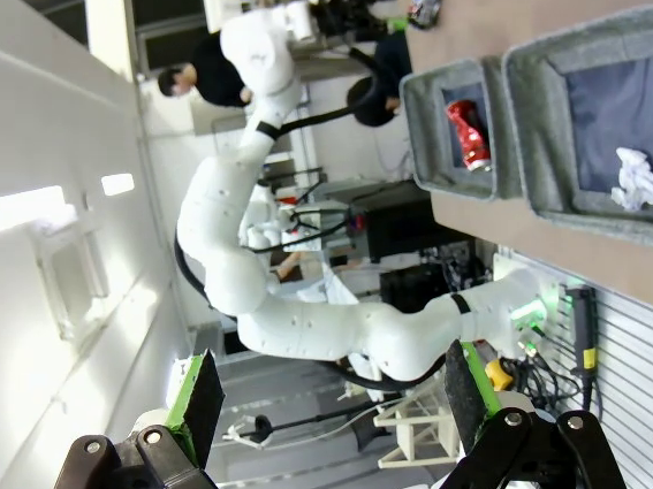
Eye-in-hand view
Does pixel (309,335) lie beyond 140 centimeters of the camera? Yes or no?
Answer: no
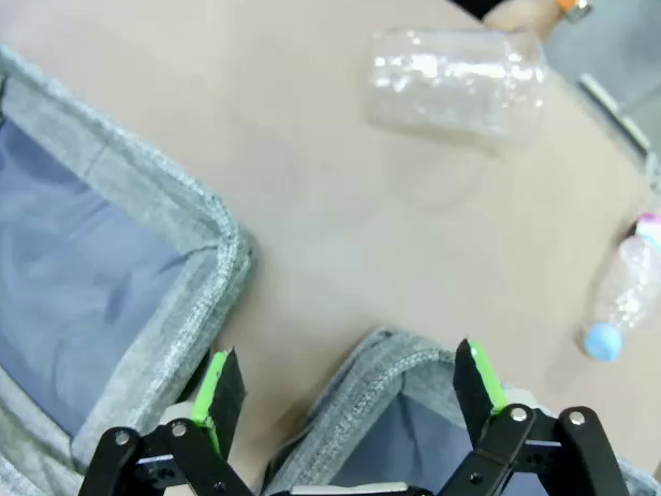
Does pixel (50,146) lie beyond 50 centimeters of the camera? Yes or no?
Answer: no
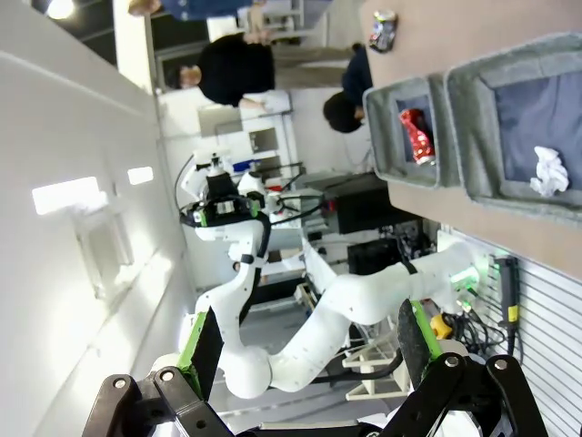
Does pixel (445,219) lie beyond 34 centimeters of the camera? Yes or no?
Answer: yes
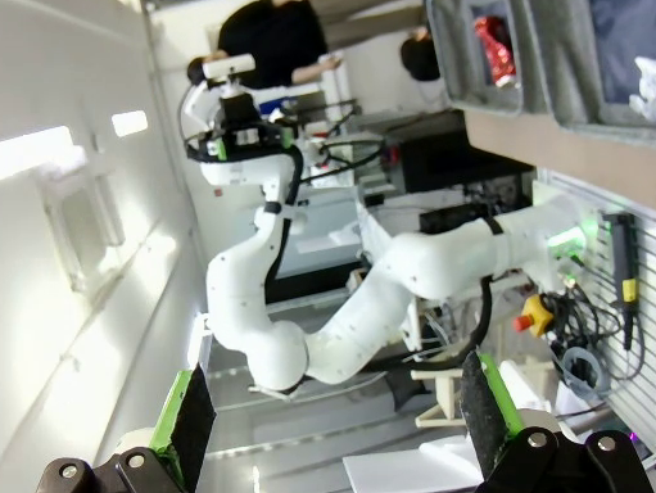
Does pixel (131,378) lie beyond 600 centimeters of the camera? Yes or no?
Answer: no
